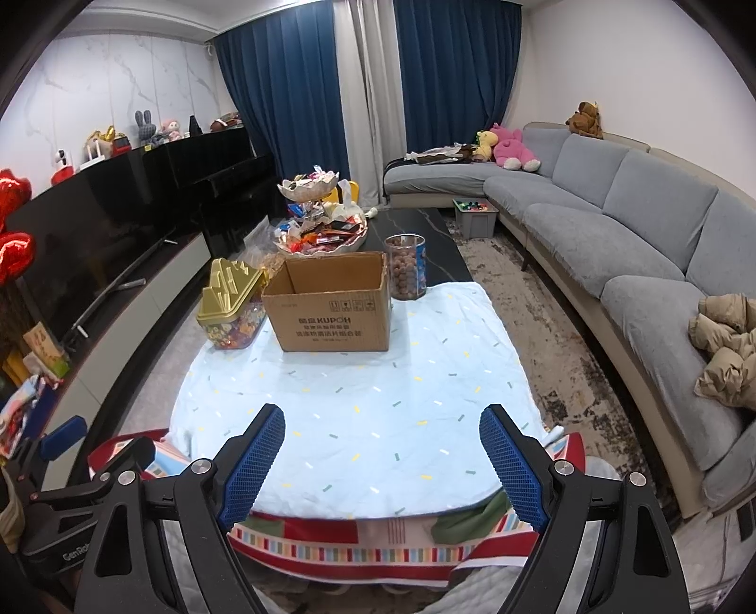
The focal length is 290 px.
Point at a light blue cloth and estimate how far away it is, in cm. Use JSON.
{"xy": [382, 440], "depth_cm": 43.8}
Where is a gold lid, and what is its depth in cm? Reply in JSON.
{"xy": [232, 278], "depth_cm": 62.4}
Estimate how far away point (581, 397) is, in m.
0.866
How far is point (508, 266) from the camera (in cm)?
159.2
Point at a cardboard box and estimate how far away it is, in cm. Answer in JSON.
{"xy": [329, 303], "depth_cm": 51.9}
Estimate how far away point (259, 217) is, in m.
2.212
